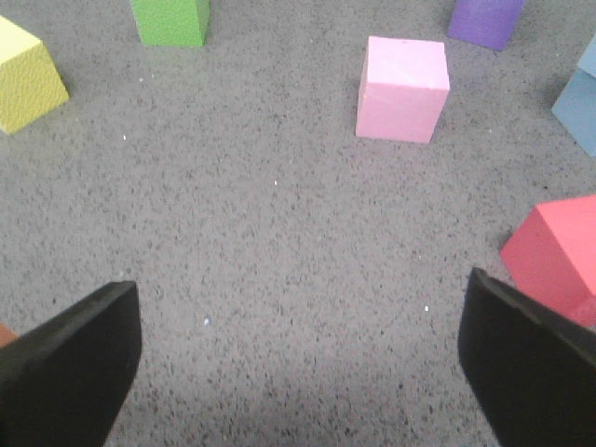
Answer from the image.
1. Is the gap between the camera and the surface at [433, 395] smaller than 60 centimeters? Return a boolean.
true
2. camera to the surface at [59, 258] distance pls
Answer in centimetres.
~31.4 centimeters
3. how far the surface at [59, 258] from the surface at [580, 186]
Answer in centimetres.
~39.4 centimeters
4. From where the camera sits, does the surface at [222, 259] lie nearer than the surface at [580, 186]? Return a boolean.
true
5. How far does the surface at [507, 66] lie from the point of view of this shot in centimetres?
~45.6 centimeters
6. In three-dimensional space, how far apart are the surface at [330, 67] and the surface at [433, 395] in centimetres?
~30.8 centimeters
